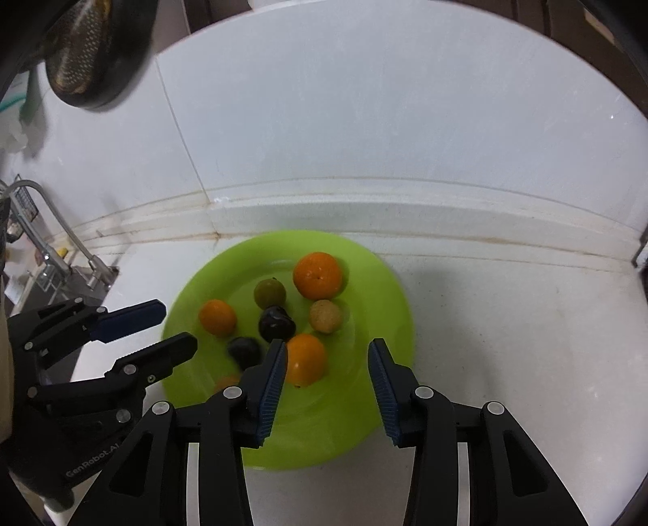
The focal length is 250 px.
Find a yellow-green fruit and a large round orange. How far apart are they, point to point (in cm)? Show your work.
Yellow-green fruit: at (325, 317), depth: about 18.2 cm
Large round orange: at (316, 272), depth: about 19.3 cm
Offset across the image: about 3.3 cm
Depth offset = 19.3 - 18.2 = 1.1 cm
Straight-line distance = sqrt(offset across the image^2 + depth offset^2) = sqrt(3.3^2 + 1.1^2) = 3.5 cm
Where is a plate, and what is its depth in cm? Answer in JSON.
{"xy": [322, 418], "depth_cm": 14.7}
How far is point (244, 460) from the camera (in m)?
0.126
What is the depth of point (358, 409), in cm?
14.5
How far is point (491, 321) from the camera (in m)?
0.185
